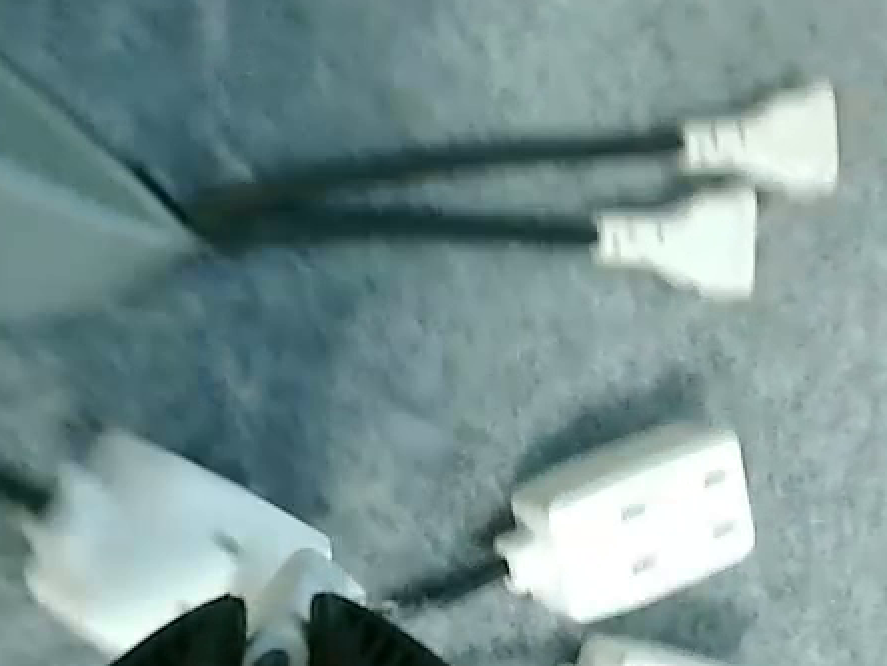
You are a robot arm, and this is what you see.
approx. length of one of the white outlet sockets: 2.2 inches
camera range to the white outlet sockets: 7.4 inches
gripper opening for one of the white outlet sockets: 1.4 inches
